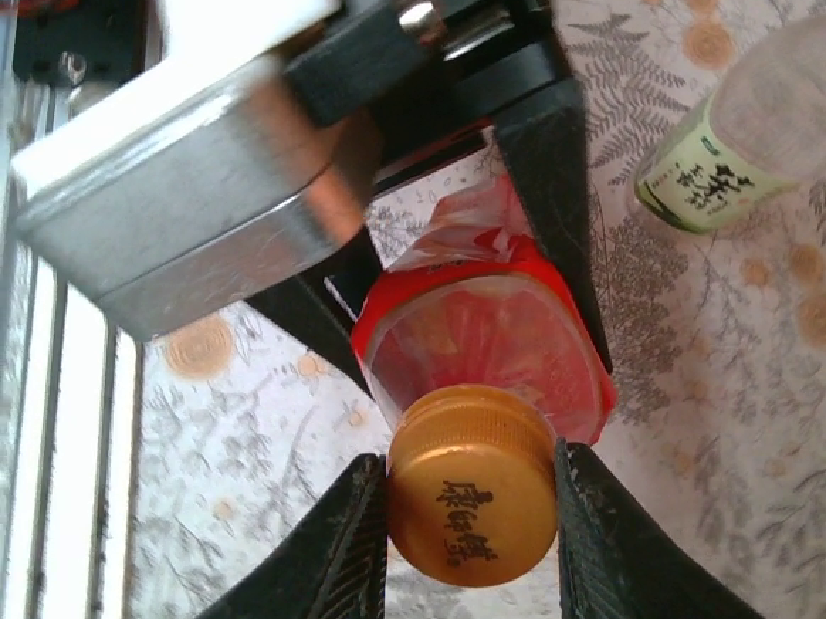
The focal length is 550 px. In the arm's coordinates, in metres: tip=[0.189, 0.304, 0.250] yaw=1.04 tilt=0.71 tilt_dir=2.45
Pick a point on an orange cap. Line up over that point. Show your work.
Orange cap: pixel (471, 470)
Where the gripper would land: (410, 435)
Offset right in the image ≈ 0.000 m
Offset up in the image ≈ 0.002 m
Image right, in the arm's axes = (cos(yaw), sin(yaw)) = (cos(1.04), sin(1.04)) = (0.506, 0.862)
Image up, in the arm's axes = (-sin(yaw), cos(yaw)) = (-0.862, 0.506)
Move = offset right × image right + offset up × image up = 0.000 × (0.506, 0.862) + 0.002 × (-0.862, 0.506) = (-0.002, 0.001) m
Target = tip + move = (0.189, 0.304) + (-0.002, 0.001) = (0.187, 0.305) m
Distance to move = √((-0.002)² + 0.001²) = 0.002 m
Lined up to begin with (within 0.02 m)? 0.002 < 0.02, so yes
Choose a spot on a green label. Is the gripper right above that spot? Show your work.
Green label: pixel (696, 182)
Where the gripper would land: (410, 435)
Offset right in the image ≈ 0.146 m
Offset up in the image ≈ 0.130 m
Image right, in the arm's axes = (cos(yaw), sin(yaw)) = (cos(1.04), sin(1.04)) = (0.506, 0.862)
Image up, in the arm's axes = (-sin(yaw), cos(yaw)) = (-0.862, 0.506)
Move = offset right × image right + offset up × image up = 0.146 × (0.506, 0.862) + 0.130 × (-0.862, 0.506) = (-0.038, 0.192) m
Target = tip + move = (0.189, 0.304) + (-0.038, 0.192) = (0.151, 0.496) m
Distance to move = √((-0.038)² + 0.192²) = 0.196 m
Lined up (within 0.02 m)? 0.196 ≥ 0.02, so no
